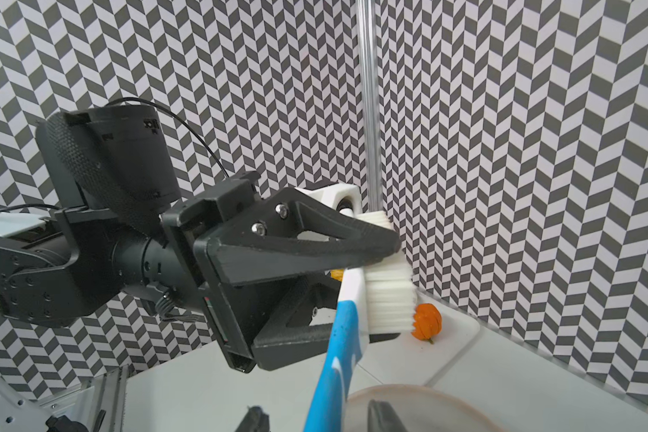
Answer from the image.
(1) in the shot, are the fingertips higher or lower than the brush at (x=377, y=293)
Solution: lower
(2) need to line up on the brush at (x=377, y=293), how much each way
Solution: 1.0 inches to the right and 0.9 inches up
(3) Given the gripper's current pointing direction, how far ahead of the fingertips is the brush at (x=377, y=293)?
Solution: 1.2 inches
